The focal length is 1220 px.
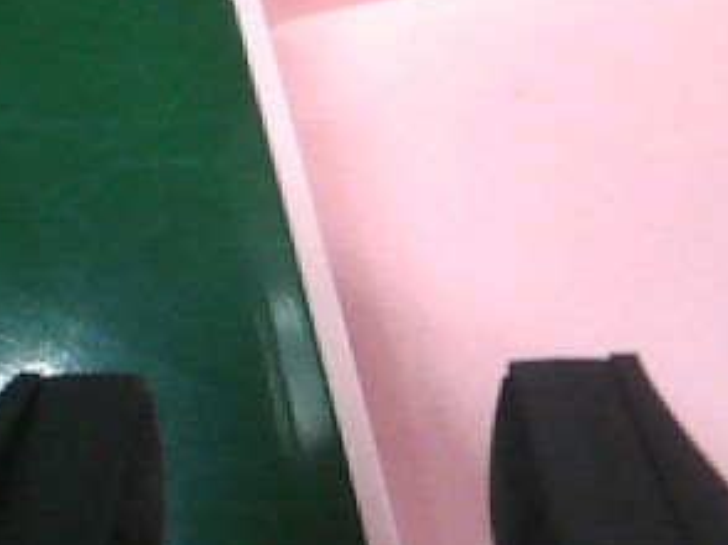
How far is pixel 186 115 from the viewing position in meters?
0.290

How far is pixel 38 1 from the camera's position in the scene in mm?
296

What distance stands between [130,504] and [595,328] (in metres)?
0.201

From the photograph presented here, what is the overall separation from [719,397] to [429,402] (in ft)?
0.215

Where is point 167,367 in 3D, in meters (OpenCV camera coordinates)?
(-0.044, 0.021, 0.278)

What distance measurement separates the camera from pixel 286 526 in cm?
27.2

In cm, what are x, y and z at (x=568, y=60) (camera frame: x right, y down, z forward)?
(5.1, -5.2, 30.1)

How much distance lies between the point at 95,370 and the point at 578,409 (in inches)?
7.44

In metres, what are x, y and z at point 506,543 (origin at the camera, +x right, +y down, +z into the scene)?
(0.012, 0.024, 0.112)

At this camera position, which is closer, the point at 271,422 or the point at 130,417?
the point at 130,417

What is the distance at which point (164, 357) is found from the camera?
27.9cm

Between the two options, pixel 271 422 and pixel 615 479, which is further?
pixel 271 422

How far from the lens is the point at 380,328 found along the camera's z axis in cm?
27.9

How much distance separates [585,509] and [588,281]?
0.199m

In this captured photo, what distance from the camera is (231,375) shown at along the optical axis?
278 millimetres

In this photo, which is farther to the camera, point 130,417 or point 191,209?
point 191,209

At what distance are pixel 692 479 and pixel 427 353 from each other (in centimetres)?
18.3

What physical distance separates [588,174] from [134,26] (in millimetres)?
116

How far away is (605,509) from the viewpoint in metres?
0.093

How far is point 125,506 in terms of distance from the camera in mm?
96

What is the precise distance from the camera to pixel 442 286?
0.285 metres
